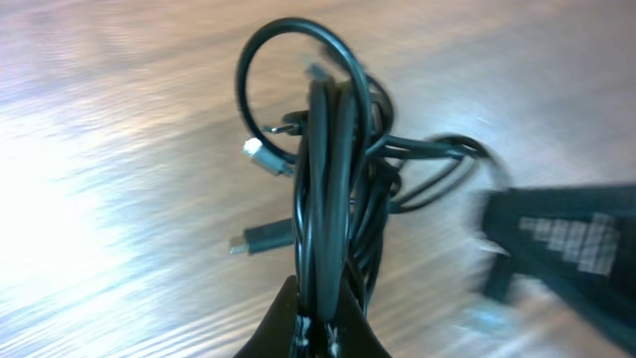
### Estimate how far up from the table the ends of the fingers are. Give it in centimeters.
Around 13.5 cm.

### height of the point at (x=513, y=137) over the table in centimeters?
Around 0.0 cm.

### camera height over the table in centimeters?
Around 23.0 cm.

